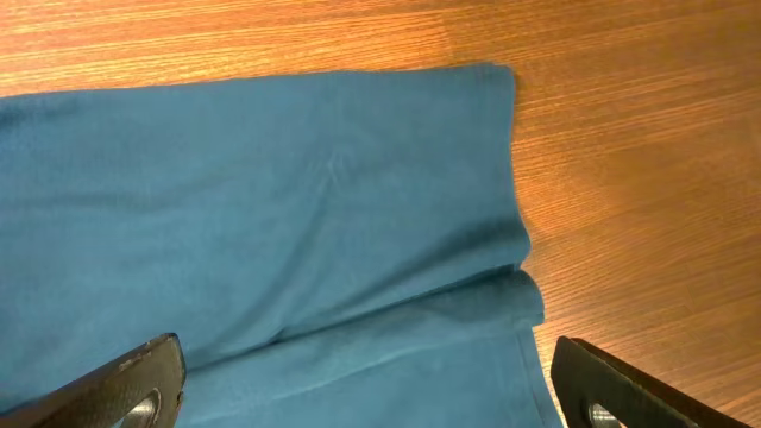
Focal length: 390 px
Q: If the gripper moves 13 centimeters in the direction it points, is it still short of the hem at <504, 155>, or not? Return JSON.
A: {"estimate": true}
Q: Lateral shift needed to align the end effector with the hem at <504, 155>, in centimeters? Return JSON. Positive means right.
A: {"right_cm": 9.8}
